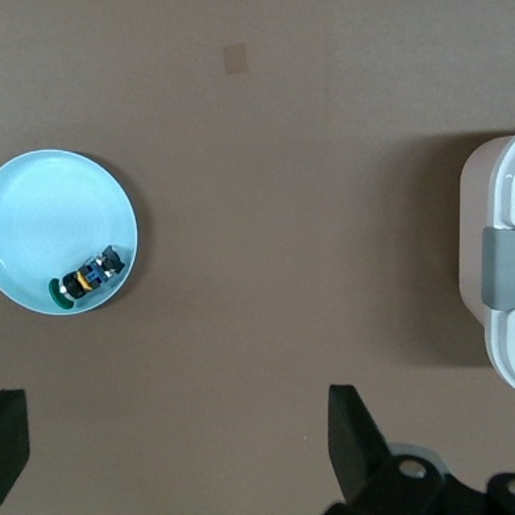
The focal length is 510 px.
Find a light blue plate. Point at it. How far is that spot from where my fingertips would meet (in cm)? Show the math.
Where the fingertips would meet: pixel (181, 397), depth ≈ 16.4 cm
Light blue plate: pixel (40, 206), depth ≈ 56.8 cm
Ahead = object depth − fingertip depth = 56.8 − 16.4 = 40.4 cm
Right of the fingertips ≈ -18.3 cm
Down from the fingertips ≈ -6.1 cm
Total distance = √(ahead² + right² + down²) = √(40.4² + (-18.3)² + (-6.1)²) = 44.8 cm
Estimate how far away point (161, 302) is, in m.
0.576
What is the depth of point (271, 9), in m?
0.522
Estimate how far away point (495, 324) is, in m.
0.399
